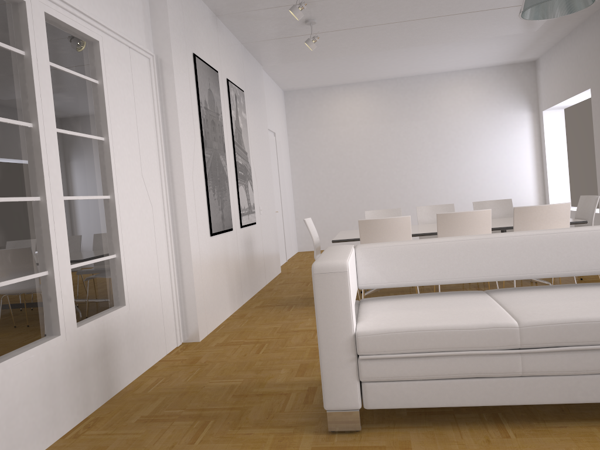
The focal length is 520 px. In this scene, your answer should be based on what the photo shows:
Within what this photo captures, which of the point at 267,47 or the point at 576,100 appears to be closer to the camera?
the point at 267,47

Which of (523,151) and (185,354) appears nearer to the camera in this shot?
(185,354)

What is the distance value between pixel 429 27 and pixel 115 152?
198 inches

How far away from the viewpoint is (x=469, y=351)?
7.94 ft

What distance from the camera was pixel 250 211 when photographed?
6.66 metres

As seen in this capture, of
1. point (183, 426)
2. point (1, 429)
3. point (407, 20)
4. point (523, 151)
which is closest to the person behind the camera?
point (1, 429)

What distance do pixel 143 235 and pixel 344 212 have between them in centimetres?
750

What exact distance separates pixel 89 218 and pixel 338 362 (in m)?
1.89

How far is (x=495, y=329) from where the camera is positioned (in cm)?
240

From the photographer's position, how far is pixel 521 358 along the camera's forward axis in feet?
7.85

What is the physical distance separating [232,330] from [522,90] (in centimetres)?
850

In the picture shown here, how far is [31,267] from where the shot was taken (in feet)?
9.06

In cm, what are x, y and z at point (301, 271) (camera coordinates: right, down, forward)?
(2, 92, 830)

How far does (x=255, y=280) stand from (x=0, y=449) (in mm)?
4410

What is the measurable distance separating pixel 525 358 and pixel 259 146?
574 centimetres

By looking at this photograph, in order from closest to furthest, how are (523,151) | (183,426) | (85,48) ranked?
(183,426), (85,48), (523,151)

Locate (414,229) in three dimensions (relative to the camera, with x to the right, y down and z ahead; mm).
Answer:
(1227, 170, 5567)

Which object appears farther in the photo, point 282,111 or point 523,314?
point 282,111

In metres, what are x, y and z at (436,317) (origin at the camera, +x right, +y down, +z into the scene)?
(0.68, 0.51, 2.58)

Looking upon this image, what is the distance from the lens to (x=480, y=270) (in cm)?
300

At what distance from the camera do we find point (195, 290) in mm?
4549

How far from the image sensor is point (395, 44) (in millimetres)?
7725

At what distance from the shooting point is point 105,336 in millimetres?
3334
